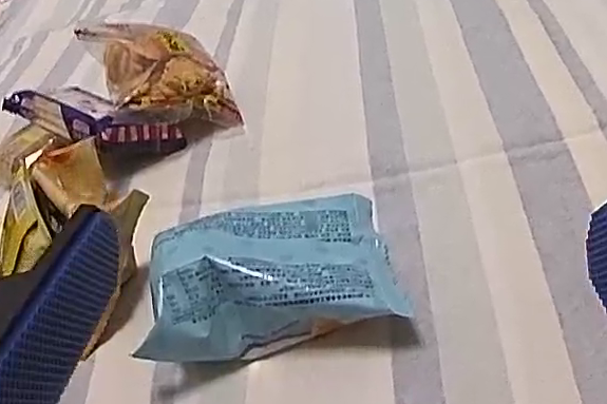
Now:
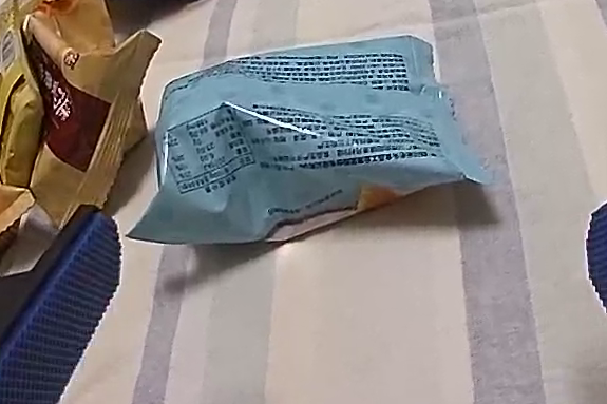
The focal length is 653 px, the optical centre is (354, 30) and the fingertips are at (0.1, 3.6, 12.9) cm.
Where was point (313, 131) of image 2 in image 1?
[275, 278]
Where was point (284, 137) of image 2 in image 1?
[253, 283]
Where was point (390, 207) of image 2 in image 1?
[336, 333]
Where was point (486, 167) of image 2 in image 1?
[411, 302]
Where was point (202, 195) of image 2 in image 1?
[189, 325]
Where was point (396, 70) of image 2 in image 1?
[341, 224]
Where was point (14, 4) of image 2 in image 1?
[12, 148]
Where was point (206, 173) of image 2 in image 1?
[192, 308]
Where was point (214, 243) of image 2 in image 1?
[198, 360]
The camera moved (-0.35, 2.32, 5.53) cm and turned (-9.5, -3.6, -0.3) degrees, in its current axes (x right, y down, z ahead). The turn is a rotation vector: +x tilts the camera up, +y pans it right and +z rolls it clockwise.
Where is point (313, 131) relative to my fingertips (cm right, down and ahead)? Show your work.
Match in image 1: (275, 278)
Lens distortion: too large to triangulate
Depth by eye ≈ 18.0 cm
Right of the camera = (x − centre x) × depth / focal length = (313 − 354) × 18.0 / 653 = -1.1 cm
Down from the camera = (y − centre y) × depth / focal length = (131 − 30) × 18.0 / 653 = 2.8 cm
From the fingertips = (right, down, depth) − fingertips = (-1.1, 2.8, 18.0) − (0.1, 3.6, 12.9) = (-1.2, -0.8, 5.1) cm
Between the fingers? no
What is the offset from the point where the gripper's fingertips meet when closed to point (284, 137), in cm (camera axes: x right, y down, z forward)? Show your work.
Match in image 1: (253, 283)
Lens distortion: too large to triangulate
Depth by eye ≈ 18.0 cm
Right of the camera = (x − centre x) × depth / focal length = (284 − 354) × 18.0 / 653 = -1.9 cm
Down from the camera = (y − centre y) × depth / focal length = (137 − 30) × 18.0 / 653 = 2.9 cm
From the fingertips = (right, down, depth) − fingertips = (-1.9, 2.9, 18.0) − (0.1, 3.6, 12.9) = (-2.0, -0.7, 5.1) cm
Between the fingers? no
